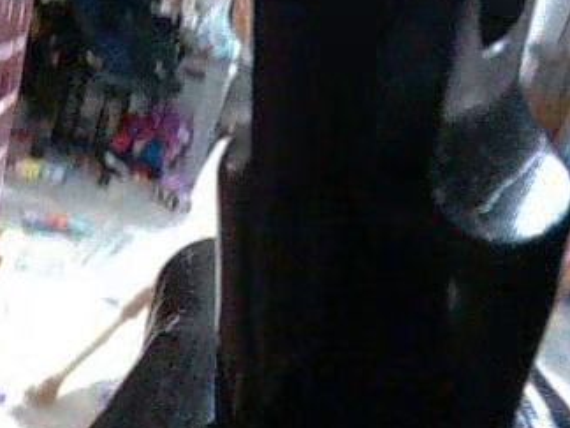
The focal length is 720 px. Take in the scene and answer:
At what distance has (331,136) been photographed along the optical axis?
57 mm

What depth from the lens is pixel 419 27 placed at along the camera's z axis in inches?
2.11

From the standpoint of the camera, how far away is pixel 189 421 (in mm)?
62

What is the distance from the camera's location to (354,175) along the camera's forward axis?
2.28 inches

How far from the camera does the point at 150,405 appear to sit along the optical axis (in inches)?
2.51
